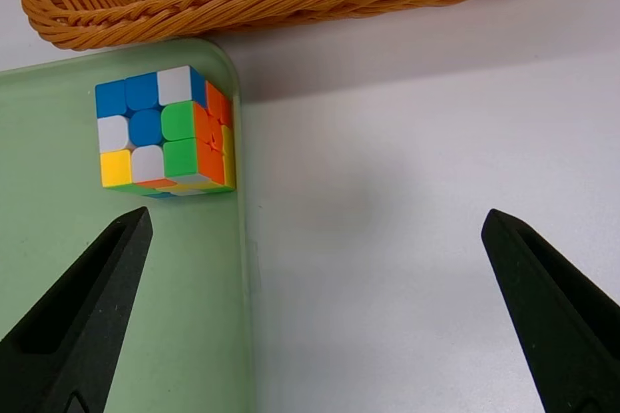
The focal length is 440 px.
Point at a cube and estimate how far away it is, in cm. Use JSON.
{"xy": [166, 140], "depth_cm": 21.8}
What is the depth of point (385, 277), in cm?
25.0
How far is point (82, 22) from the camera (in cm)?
19.7
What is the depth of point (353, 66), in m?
0.262
